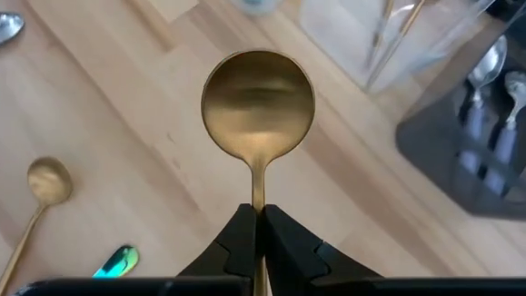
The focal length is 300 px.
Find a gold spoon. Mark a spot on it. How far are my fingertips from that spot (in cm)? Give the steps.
Where the fingertips would meet: at (263, 215), depth ≈ 10.9 cm
Gold spoon: at (258, 109), depth ≈ 10.5 cm
Ahead = object depth - fingertip depth = 10.5 - 10.9 = -0.4 cm
Right of the fingertips ≈ -0.2 cm
Down from the fingertips ≈ -3.8 cm
Straight-line distance = √(ahead² + right² + down²) = √((-0.4)² + (-0.2)² + (-3.8)²) = 3.8 cm
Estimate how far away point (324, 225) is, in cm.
26.6
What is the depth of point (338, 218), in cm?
26.9
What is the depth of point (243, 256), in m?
0.07
